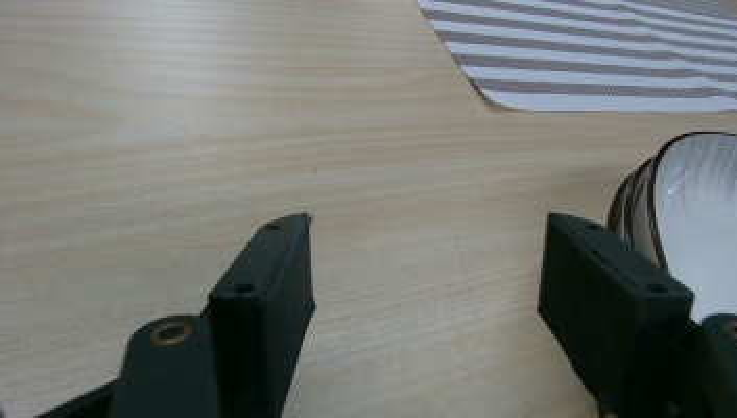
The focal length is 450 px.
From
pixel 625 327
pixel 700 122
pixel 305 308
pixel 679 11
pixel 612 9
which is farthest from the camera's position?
pixel 679 11

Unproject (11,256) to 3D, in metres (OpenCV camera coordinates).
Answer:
(-0.096, 0.013, 0.126)

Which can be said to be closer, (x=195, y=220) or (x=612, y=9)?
(x=195, y=220)

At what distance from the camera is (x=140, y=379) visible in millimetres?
57

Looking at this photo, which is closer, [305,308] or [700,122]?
[305,308]

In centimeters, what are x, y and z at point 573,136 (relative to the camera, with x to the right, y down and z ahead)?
(11.1, -3.9, 24.1)

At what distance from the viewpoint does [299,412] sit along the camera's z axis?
0.392 feet

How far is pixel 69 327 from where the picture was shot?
119 mm

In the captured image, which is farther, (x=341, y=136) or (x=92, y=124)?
(x=341, y=136)

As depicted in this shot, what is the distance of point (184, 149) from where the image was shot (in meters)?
0.17

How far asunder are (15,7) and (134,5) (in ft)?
0.14

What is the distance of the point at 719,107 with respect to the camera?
1.053 feet

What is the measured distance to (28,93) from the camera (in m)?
0.16

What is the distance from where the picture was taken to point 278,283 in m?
0.08

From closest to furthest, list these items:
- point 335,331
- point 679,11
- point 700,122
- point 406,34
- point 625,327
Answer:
point 625,327
point 335,331
point 406,34
point 700,122
point 679,11

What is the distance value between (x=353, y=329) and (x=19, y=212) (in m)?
0.10

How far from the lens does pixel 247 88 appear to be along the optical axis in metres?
0.19

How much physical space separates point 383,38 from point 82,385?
0.21 metres

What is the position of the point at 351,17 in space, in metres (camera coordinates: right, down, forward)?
(-0.009, -0.106, 0.254)

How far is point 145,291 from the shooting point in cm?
13.0

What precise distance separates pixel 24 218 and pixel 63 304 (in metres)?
0.03

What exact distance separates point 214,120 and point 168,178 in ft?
0.11

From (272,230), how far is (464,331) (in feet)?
0.27
